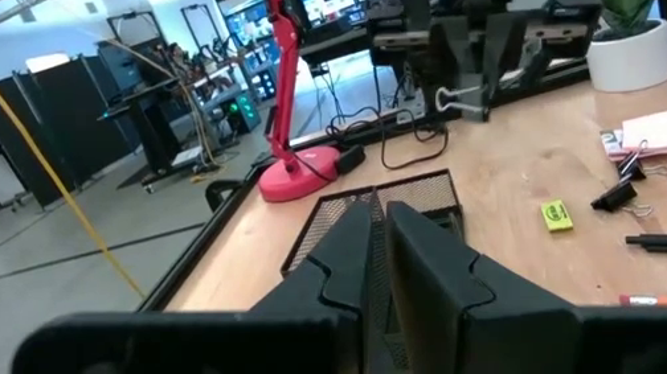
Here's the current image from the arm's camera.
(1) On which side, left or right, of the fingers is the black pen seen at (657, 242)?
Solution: right
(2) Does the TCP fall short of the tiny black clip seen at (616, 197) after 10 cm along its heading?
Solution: yes
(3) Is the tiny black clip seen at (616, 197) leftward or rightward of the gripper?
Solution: right
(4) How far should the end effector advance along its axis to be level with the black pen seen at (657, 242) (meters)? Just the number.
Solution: 0.172
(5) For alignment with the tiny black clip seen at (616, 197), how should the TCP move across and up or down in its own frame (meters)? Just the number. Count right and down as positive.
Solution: 0.235, 0.117
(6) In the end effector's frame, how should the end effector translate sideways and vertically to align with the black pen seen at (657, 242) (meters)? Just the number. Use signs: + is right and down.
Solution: 0.227, 0.121
